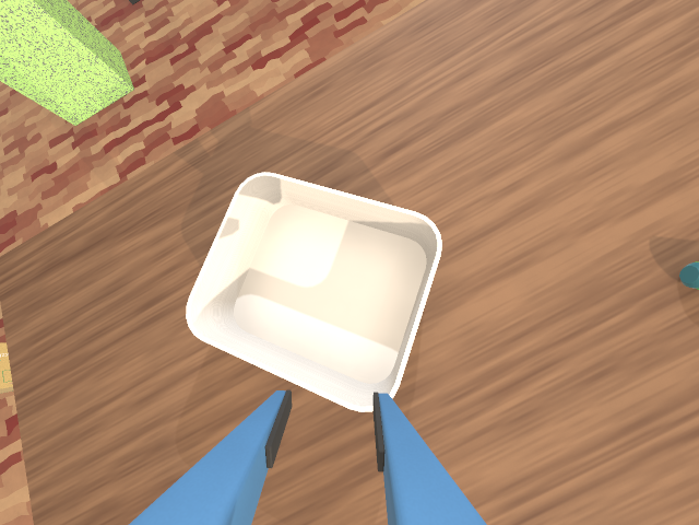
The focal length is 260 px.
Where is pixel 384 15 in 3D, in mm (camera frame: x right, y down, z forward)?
(177, -1228, 1295)

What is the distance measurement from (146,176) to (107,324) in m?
0.170

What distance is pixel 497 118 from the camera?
251mm

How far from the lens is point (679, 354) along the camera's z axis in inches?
7.58

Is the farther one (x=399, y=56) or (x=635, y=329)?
(x=399, y=56)

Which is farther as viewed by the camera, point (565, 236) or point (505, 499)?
point (565, 236)

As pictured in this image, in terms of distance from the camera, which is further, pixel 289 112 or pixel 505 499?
pixel 289 112

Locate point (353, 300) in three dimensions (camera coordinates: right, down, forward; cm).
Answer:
(0.3, 3.4, 23.6)

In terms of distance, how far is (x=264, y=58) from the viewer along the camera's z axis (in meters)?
1.365

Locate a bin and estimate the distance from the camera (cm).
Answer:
[317, 287], 24.3 cm

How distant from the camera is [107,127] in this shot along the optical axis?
1449 millimetres

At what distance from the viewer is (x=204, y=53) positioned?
1441mm

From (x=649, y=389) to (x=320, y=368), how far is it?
24.7 cm

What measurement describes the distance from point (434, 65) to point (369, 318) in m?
0.270

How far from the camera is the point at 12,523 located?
1090 mm

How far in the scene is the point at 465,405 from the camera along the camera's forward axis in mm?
208

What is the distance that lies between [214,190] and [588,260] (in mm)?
361

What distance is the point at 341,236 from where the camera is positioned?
9.81 inches
